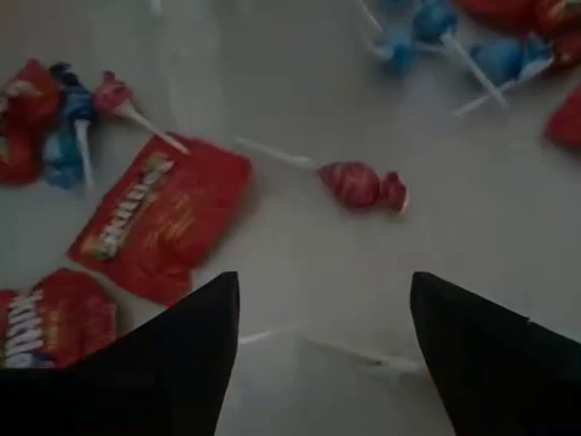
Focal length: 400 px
Question: What's the spacing between the jaw tips and the red packet at <156, 225>?
Answer: About 10.8 centimeters.

